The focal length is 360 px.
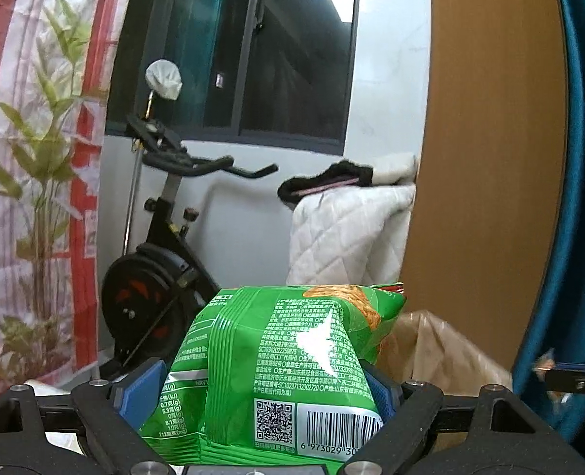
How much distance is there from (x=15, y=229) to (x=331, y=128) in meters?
1.257

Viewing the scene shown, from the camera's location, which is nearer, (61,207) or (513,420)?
(513,420)

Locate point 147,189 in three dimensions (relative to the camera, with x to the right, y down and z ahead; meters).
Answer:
(-0.613, -0.214, 1.448)

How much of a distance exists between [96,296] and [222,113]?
105.2 cm

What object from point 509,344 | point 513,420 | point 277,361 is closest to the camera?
point 513,420

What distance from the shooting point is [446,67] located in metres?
0.692

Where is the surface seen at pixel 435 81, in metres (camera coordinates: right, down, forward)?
(0.322, -0.352, 0.707)

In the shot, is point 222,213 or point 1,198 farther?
point 222,213

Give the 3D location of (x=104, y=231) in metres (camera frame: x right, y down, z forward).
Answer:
(-0.795, -0.042, 1.386)

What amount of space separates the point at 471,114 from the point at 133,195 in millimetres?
1292

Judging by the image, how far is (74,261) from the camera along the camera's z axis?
2.980ft

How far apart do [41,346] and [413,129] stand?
1397 mm

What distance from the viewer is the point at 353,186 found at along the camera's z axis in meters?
0.961

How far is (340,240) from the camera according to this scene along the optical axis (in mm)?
881

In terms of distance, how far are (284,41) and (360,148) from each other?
72.2 cm

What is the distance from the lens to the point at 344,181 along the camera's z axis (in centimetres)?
97.7

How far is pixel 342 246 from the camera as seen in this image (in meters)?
0.878

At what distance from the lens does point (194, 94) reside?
166.4 centimetres

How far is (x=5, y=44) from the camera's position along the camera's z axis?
1.758 feet

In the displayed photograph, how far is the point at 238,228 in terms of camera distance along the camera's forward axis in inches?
58.70

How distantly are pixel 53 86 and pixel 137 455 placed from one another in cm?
96.9

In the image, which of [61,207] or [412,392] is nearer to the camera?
[412,392]

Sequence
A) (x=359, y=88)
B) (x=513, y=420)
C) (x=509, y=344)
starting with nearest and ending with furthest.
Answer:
(x=513, y=420) < (x=509, y=344) < (x=359, y=88)
